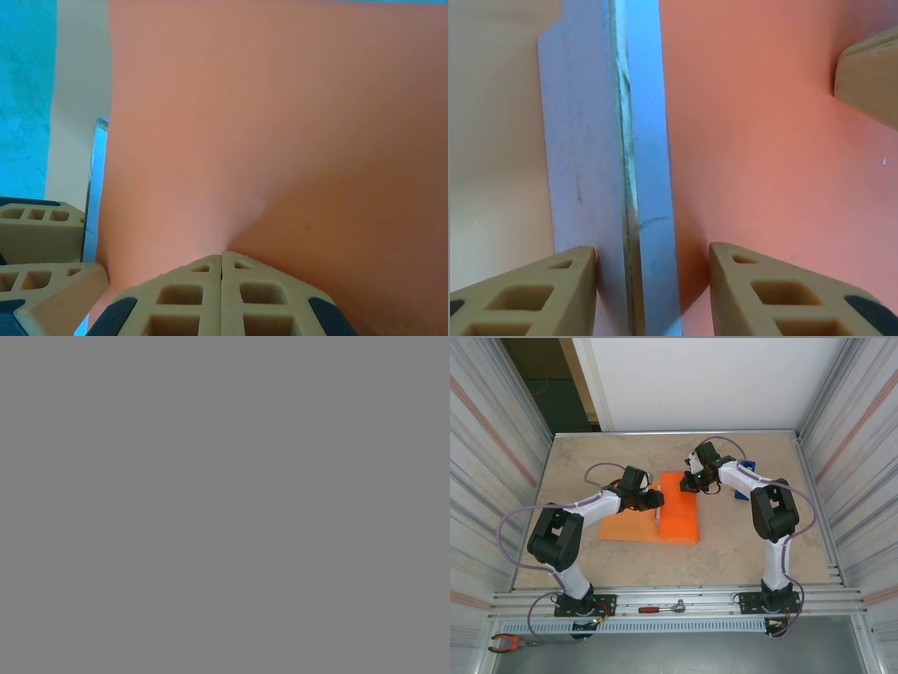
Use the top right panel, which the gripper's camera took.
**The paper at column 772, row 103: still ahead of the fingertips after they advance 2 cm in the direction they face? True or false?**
true

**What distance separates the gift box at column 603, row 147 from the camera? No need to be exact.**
Depth: 8 cm.

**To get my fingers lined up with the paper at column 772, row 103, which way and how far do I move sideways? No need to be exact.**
Close to 4 cm to the right.

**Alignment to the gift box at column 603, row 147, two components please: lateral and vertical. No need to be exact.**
1 cm to the left and 3 cm up should do it.

